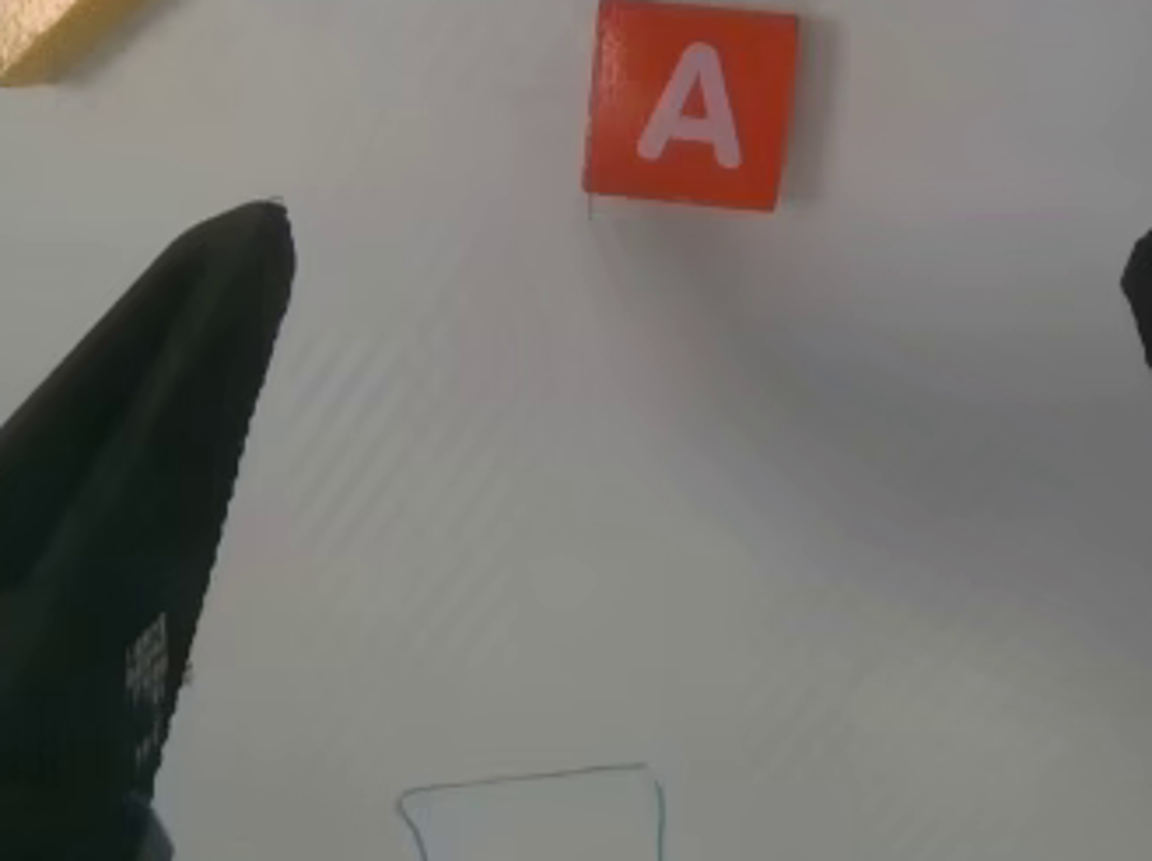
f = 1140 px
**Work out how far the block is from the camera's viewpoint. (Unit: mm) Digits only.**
170

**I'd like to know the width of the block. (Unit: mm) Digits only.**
29

